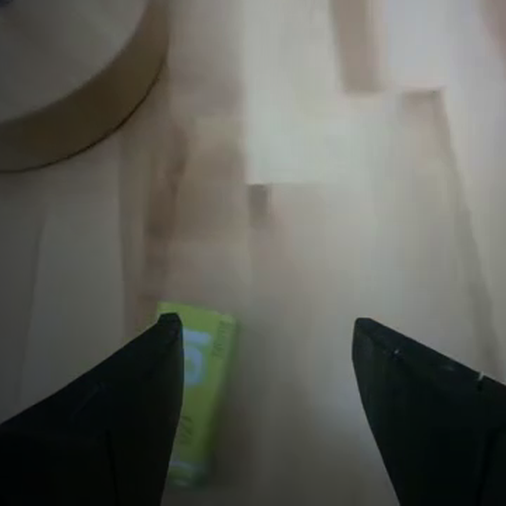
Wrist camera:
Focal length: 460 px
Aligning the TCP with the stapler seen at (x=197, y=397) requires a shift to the left.
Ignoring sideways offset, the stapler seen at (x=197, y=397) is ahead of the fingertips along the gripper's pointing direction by forty-two millimetres.
